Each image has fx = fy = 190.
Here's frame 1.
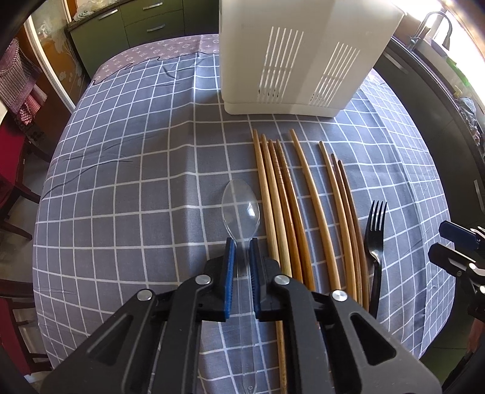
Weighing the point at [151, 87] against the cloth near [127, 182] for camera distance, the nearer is the cloth near [127, 182].
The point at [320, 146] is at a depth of 0.165 meters.
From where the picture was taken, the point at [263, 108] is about 0.163 meters away.
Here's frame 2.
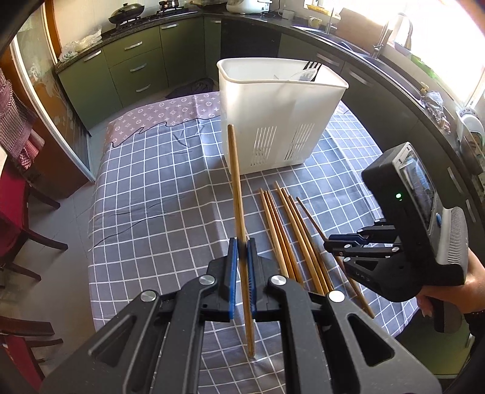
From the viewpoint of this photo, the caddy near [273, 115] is 0.181 meters away.
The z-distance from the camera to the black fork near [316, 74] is 0.194 meters.
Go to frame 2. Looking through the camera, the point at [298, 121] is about 0.197 meters away.
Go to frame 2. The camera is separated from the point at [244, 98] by 0.153 meters.
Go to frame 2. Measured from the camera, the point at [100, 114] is 1.167 meters away.
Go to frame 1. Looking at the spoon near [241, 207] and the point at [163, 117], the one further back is the point at [163, 117].
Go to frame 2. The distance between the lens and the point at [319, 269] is 0.217 meters.
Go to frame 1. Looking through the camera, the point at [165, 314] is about 0.063 meters away.
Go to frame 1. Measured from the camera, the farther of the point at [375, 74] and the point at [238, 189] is the point at [375, 74].
